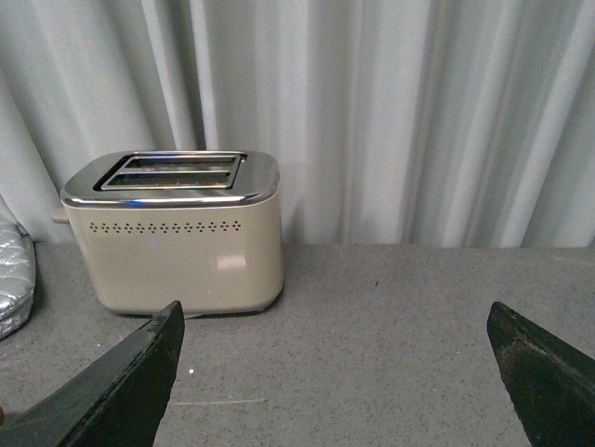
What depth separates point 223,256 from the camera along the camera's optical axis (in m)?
0.432

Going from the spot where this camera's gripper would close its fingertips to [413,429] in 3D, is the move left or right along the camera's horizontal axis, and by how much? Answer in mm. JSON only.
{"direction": "right", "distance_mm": 104}

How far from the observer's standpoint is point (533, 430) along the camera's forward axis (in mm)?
83

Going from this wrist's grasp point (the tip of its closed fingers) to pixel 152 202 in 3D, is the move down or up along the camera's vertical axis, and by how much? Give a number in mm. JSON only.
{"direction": "up", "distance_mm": 50}

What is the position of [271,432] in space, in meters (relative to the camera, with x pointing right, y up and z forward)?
(-0.025, -0.197, 0.356)

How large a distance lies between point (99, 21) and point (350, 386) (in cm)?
54.4

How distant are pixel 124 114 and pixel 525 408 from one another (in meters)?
0.580

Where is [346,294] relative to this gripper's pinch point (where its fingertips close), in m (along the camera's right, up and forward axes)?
(0.061, -0.073, 0.429)

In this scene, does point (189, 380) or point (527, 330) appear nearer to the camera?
point (527, 330)

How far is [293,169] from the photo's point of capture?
60.9 cm

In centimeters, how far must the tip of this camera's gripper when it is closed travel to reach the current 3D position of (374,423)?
32.1

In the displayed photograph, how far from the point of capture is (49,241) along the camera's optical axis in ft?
2.148

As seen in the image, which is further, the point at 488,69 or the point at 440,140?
the point at 440,140

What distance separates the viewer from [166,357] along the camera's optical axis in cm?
8.7

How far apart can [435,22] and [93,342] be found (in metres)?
0.597

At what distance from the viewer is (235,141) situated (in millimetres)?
597

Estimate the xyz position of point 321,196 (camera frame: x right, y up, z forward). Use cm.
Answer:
(3.9, 5.2, 62.5)

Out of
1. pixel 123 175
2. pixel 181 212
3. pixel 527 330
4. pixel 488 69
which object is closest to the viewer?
pixel 527 330

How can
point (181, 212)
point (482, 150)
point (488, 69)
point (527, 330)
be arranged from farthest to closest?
point (482, 150)
point (488, 69)
point (181, 212)
point (527, 330)

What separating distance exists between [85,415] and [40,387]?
1.461 ft

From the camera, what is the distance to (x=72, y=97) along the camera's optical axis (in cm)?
52.7

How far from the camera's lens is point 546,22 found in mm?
487

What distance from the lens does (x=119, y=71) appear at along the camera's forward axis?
0.509 m

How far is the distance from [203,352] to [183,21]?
0.440 metres

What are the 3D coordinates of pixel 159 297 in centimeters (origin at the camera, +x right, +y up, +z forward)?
(-17.3, -8.7, 46.1)

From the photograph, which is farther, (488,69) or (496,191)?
(496,191)

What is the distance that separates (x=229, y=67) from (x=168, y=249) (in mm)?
286
